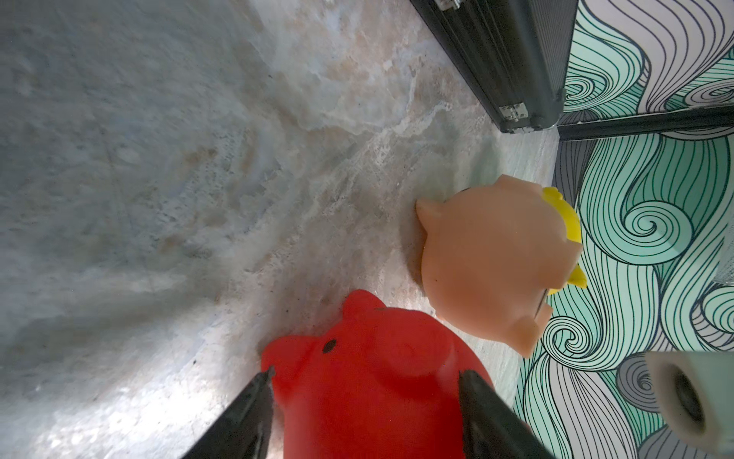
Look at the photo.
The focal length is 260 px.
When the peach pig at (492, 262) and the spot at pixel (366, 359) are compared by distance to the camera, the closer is the spot at pixel (366, 359).
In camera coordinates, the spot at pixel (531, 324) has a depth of 17.4 centimeters.
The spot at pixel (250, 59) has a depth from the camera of 11.9 centimeters.
